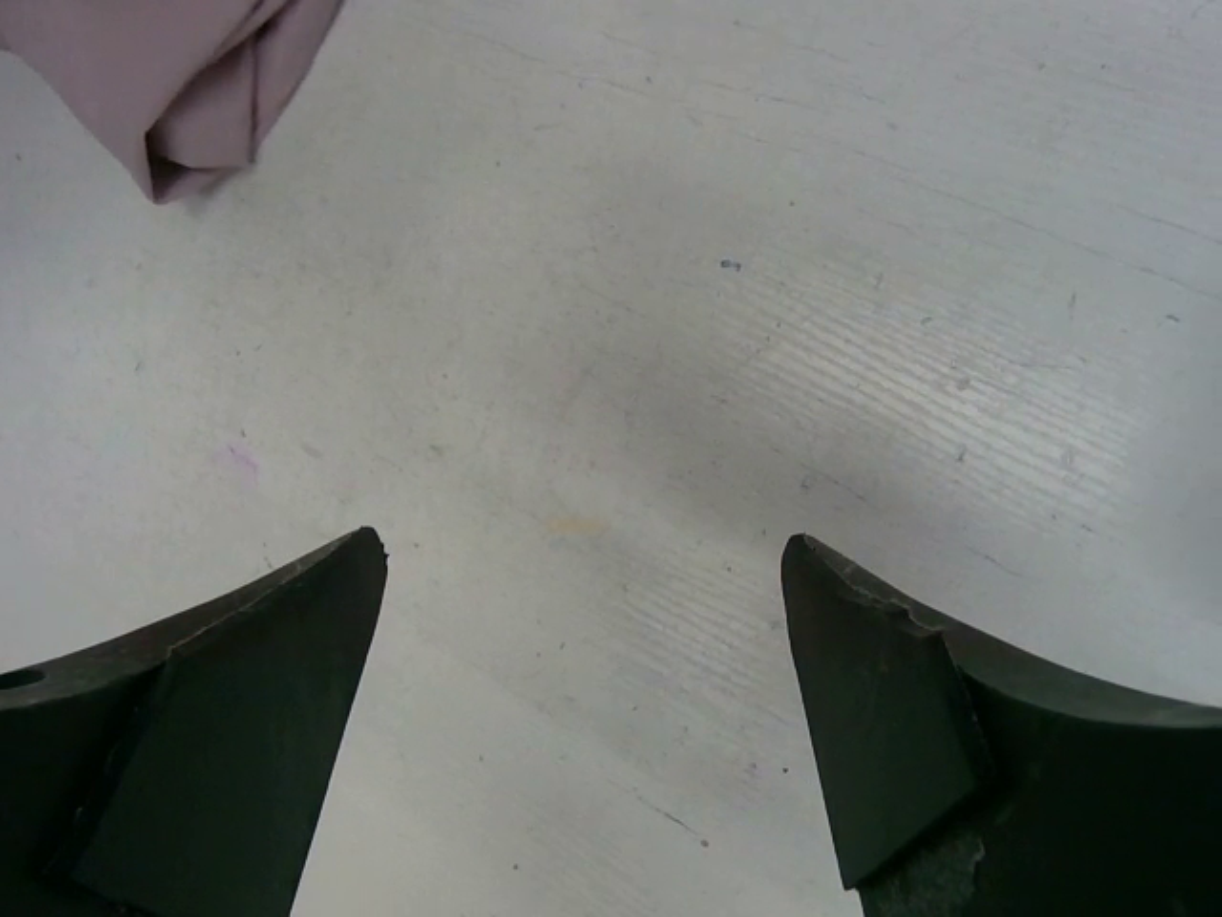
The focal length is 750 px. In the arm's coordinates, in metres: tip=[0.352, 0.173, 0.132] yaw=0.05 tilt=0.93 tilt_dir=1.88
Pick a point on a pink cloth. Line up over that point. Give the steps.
Pink cloth: pixel (180, 85)
Spot straight below the gripper: (700, 519)
Error right in the image ~ -0.229 m
Error up in the image ~ 0.183 m
Image right, in the arm's axes = (cos(yaw), sin(yaw)) = (cos(0.05), sin(0.05)) = (0.999, 0.050)
Image up, in the arm's axes = (-sin(yaw), cos(yaw)) = (-0.050, 0.999)
Move = error right * image right + error up * image up = -0.229 * (0.999, 0.050) + 0.183 * (-0.050, 0.999) = (-0.238, 0.171) m
Goal = tip + move = (0.352, 0.173) + (-0.238, 0.171) = (0.114, 0.344) m
Length of the move = sqrt((-0.238)**2 + 0.171**2) = 0.293 m
Lined up to begin with (within 0.02 m)? 0.293 >= 0.02, so no
